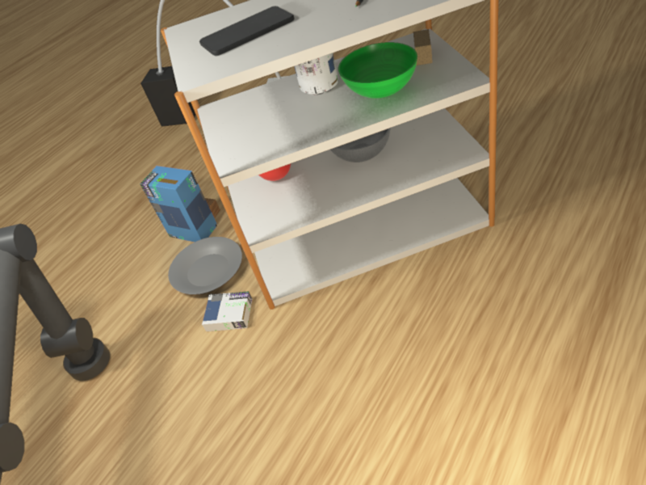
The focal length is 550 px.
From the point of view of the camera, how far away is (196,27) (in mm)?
925

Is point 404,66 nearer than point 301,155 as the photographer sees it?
No

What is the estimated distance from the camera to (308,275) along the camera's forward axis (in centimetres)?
112.8

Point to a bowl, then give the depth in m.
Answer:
(379, 69), 0.994 m

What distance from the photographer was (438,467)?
0.825 m

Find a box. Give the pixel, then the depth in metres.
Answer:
[179, 203], 1.204 metres

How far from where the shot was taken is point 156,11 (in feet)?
8.012

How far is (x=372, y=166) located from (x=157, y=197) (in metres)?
0.490

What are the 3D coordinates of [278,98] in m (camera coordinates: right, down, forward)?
(-0.083, -0.267, 1.022)

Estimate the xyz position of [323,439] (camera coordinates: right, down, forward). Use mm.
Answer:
(1, 318, 894)

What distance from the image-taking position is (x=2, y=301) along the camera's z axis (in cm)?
84.8

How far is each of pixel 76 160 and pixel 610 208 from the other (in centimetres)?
145.4

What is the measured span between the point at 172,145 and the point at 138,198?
0.230 meters

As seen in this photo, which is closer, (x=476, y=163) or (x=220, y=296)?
(x=476, y=163)

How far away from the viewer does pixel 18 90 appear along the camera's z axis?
7.025 feet

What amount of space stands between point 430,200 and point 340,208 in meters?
0.285

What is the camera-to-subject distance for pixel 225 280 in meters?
1.165

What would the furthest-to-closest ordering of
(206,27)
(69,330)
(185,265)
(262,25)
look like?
(185,265) → (69,330) → (206,27) → (262,25)

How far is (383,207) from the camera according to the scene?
4.016 ft
